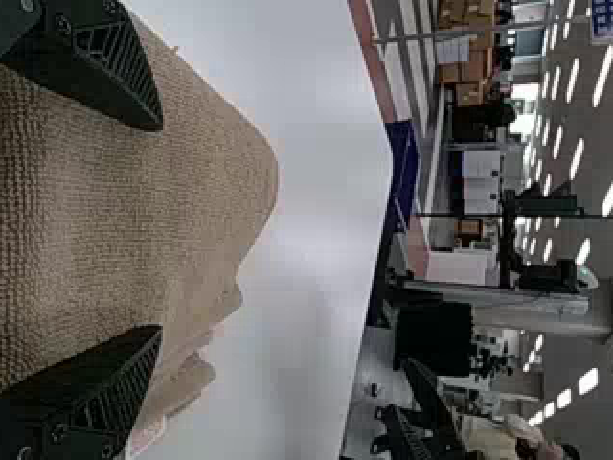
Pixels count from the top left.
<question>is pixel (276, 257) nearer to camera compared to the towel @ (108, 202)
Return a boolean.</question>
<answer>False</answer>
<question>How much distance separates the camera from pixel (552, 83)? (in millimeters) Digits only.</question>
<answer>7291</answer>
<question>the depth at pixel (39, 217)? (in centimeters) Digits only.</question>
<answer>15.0</answer>
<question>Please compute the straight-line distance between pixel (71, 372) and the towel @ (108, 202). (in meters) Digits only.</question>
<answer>0.069</answer>
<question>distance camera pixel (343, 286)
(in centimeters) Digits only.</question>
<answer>54.8</answer>
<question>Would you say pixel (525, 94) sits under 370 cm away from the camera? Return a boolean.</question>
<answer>False</answer>
